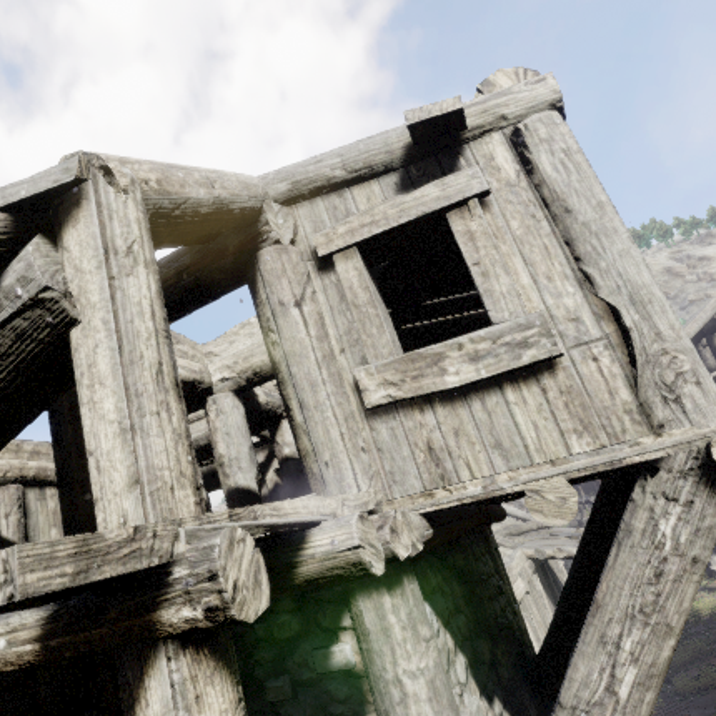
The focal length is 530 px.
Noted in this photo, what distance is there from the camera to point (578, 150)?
401 centimetres

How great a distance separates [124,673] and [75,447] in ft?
11.6

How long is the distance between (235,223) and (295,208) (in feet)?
3.05

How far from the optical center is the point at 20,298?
80.0 inches

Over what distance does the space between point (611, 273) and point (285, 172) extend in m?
2.70

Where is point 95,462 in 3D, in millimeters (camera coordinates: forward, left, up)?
(1887, 1001, -395)

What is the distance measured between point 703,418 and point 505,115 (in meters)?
2.45

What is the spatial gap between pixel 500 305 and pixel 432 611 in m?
2.48

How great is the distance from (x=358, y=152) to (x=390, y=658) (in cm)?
379

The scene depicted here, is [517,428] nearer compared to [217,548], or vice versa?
[217,548]

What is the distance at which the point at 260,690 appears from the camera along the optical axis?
3.66 m

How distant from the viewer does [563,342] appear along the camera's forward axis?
375 cm

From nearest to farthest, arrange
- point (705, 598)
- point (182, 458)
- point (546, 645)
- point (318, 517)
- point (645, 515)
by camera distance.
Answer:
point (182, 458)
point (318, 517)
point (645, 515)
point (546, 645)
point (705, 598)

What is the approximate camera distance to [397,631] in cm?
342

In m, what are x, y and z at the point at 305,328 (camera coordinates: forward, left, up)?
(4.16, 0.43, 0.21)

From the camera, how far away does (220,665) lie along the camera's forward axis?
1702 mm

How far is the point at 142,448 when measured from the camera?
6.18 feet

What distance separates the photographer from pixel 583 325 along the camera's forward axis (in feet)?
12.2

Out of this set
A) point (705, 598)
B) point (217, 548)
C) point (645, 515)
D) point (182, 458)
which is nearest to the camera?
point (217, 548)

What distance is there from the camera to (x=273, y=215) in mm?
4588

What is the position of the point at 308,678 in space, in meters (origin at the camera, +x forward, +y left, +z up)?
(3.59, 0.35, -2.29)

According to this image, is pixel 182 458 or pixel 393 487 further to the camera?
pixel 393 487

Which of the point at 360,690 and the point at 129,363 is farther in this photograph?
the point at 360,690
